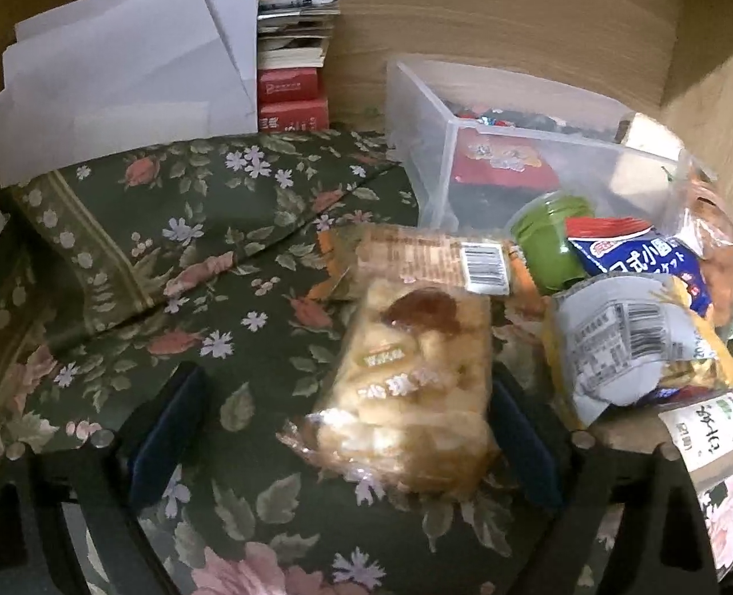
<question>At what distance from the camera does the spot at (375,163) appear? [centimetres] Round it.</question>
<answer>25 centimeters</answer>
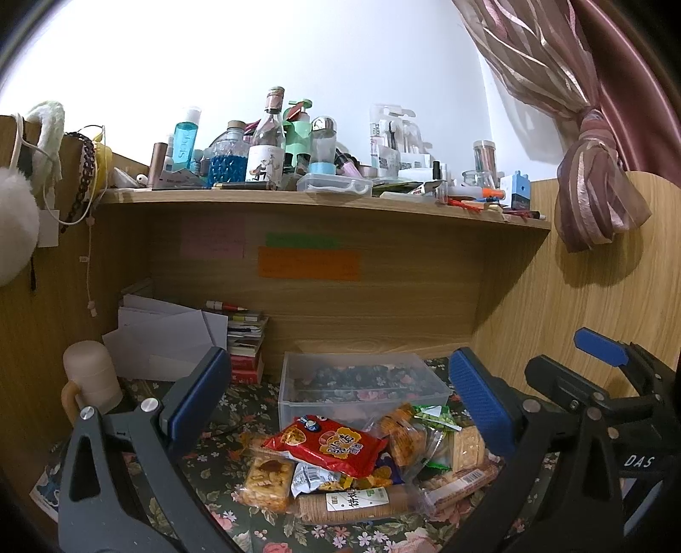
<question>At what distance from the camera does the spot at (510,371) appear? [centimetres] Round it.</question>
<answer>45 centimeters</answer>
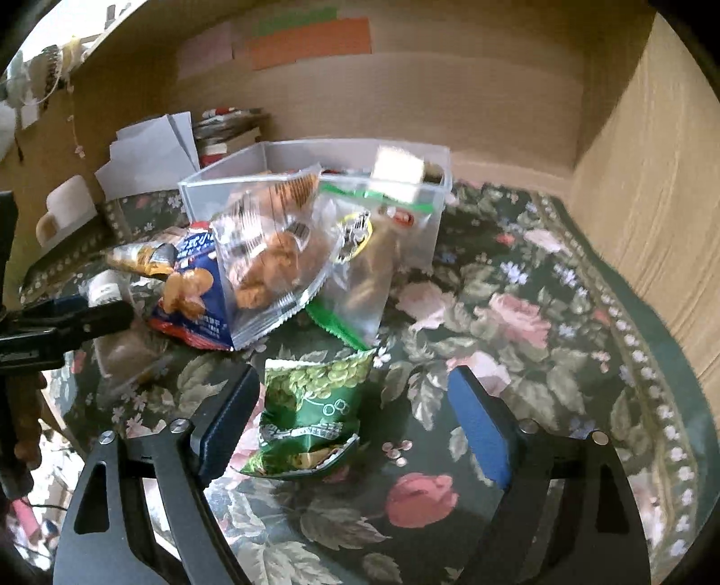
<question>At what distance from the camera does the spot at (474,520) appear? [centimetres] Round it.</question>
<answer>8 centimeters</answer>
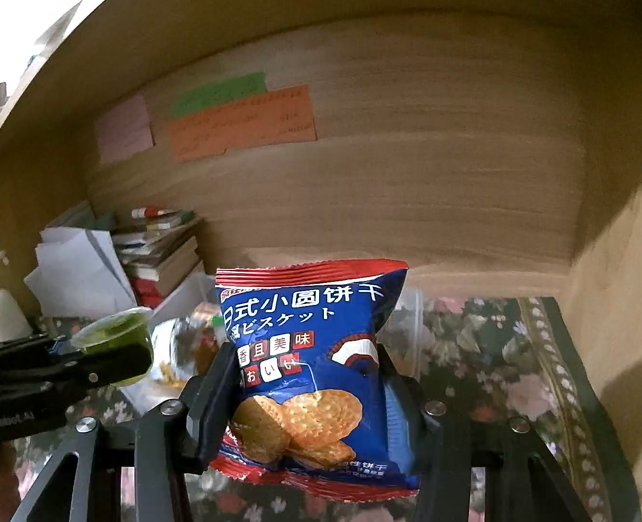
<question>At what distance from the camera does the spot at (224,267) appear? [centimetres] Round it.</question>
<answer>43 centimeters</answer>
